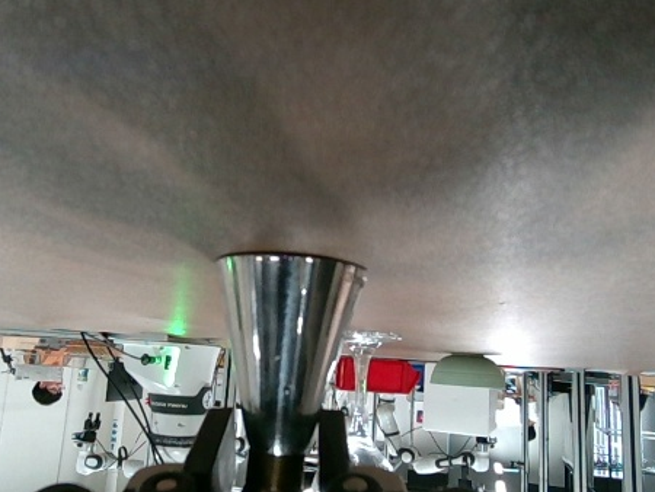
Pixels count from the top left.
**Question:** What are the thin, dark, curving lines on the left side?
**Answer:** Black cables

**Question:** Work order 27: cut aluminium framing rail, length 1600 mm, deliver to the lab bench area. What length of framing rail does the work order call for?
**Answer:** The work order calls for a length of 1600 mm.

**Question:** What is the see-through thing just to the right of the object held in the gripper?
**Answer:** It looks like a clear piece of stemmed glassware.

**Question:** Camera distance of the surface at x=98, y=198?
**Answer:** I'd estimate 9.8 cm.

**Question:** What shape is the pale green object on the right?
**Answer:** Rounded, like a dome or bowl

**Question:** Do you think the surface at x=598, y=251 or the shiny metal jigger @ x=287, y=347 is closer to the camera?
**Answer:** Pretty sure it's the surface at x=598, y=251.

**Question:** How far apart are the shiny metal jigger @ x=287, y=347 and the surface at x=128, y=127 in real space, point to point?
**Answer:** It's about 8.3 cm.

